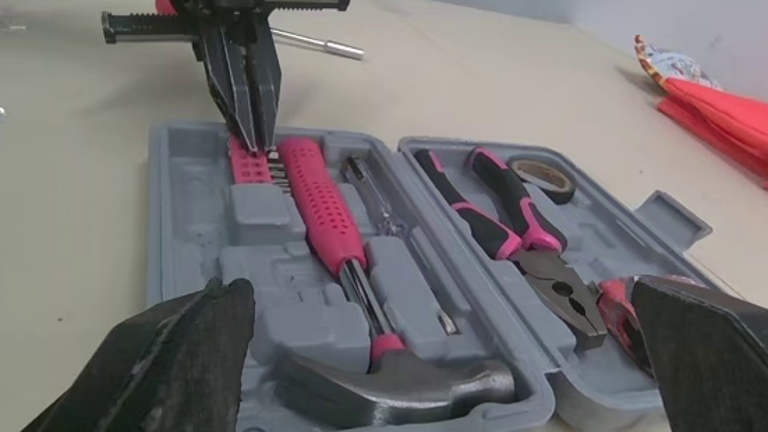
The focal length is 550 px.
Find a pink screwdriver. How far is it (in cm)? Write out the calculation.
Location: (333, 236)
Edges: (318, 255), (360, 236)
Size in the image = √((360 − 318)² + (255 − 236)²) = 46 px
Physical size ≈ 2.0 cm
Depth = focal length × physical size ÷ size in the image = 550 × 2.0 ÷ 46 = 23.9 cm
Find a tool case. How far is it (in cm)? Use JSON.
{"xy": [216, 227], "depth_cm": 22.3}
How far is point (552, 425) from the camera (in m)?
0.189
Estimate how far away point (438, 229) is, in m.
0.240
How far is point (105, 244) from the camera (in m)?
0.201
